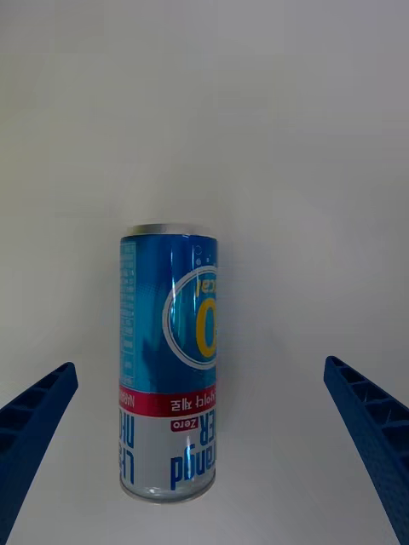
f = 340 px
[request] How wide does the can seen at (169,366) measure?
[reply] 0.049 m
[request] Depth reading at the can seen at (169,366)?
[reply] 0.158 m
[request] Need to know how long the can seen at (169,366) is before moving on.
[reply] 0.132 m
